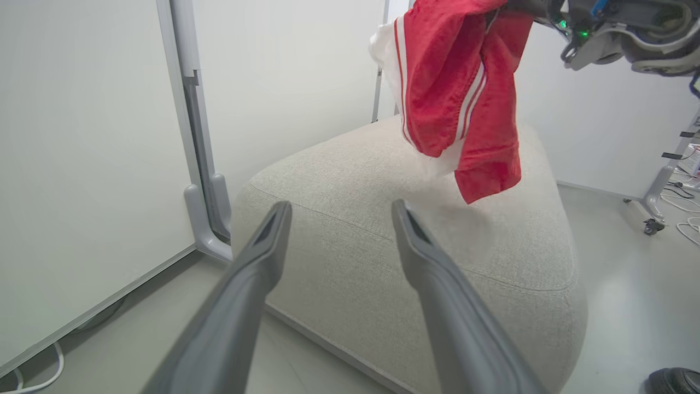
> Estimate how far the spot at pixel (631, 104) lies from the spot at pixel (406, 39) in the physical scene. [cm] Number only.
134.3
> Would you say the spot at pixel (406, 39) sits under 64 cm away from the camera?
yes
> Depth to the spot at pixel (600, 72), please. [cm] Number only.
103.8
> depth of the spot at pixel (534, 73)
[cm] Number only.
113.8
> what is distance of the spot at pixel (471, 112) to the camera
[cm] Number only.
29.6
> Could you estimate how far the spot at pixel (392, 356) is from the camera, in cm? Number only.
37.2
